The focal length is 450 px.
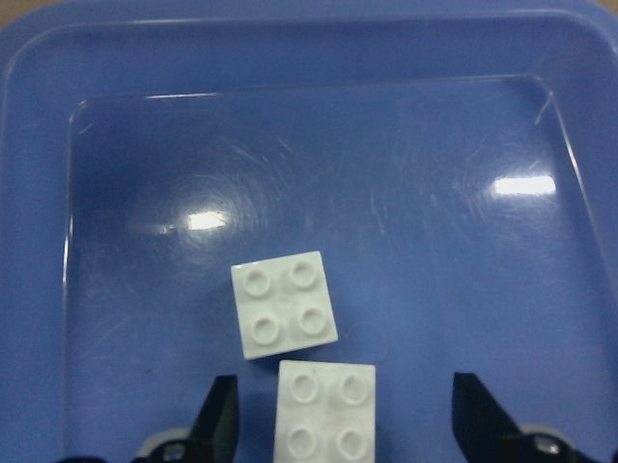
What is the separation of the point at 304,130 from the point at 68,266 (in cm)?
10.9

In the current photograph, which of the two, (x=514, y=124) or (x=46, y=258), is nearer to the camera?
(x=46, y=258)

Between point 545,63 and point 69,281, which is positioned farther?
point 545,63

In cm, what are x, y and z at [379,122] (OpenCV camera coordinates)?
(3.0, -4.9, 20.0)

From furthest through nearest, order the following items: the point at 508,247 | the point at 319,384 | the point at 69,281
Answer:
the point at 508,247
the point at 69,281
the point at 319,384

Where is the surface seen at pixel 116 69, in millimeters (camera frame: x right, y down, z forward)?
(-79, -66, 182)

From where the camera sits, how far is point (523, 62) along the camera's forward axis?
209 millimetres

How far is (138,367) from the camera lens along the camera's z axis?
161 millimetres

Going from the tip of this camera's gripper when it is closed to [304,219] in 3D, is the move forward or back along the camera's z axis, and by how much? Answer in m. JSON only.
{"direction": "forward", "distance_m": 0.024}

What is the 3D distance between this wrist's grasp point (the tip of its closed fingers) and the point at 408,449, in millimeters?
31

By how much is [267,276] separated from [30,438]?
0.092 m

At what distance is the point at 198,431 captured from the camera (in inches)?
4.59

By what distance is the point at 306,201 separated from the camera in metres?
0.186

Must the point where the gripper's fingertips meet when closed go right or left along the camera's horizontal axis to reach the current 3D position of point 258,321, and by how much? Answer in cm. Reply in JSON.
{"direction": "left", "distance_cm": 2.9}

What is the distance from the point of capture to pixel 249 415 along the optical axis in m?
0.160

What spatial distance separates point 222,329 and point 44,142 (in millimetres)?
102

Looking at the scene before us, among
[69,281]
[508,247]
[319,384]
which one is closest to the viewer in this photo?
[319,384]

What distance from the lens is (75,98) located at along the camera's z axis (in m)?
0.186

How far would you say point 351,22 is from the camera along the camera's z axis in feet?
0.592

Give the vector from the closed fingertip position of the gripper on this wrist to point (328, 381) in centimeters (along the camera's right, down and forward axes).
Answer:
(-0.6, -0.8, -1.3)

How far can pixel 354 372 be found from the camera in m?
0.148

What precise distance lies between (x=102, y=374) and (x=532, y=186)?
7.46 inches

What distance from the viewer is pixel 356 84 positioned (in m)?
0.205

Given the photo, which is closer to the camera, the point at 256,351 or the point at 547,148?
the point at 256,351

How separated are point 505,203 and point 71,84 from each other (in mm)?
187

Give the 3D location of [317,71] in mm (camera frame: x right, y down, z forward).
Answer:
(3, -71, 198)

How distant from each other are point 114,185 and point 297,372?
0.105m
